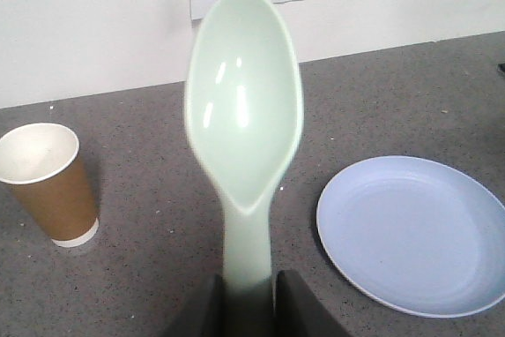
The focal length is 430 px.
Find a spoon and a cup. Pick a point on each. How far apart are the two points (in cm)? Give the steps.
Spoon: pixel (243, 101), depth ~ 13.7 cm
Cup: pixel (36, 159), depth ~ 48.2 cm
Offset across the image ~ 23.4 cm
Depth offset = 48.2 - 13.7 = 34.5 cm
Total distance = sqrt(offset across the image**2 + depth offset**2) = sqrt(23.4**2 + 34.5**2) = 41.7 cm
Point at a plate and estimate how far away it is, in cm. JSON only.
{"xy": [412, 229], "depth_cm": 51.9}
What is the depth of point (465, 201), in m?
0.540
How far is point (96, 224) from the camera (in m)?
0.530
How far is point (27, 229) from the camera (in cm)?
53.8
